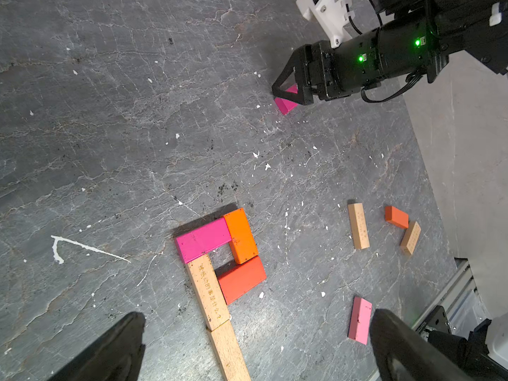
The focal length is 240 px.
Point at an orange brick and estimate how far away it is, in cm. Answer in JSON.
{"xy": [241, 236], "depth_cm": 29.6}
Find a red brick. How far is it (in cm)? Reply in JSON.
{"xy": [242, 280], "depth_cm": 28.7}
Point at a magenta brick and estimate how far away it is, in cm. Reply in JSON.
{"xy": [202, 242], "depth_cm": 26.9}
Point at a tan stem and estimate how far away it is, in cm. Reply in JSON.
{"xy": [208, 292], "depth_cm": 26.4}
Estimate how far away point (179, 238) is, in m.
0.257
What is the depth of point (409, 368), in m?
0.074
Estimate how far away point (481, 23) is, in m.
0.199
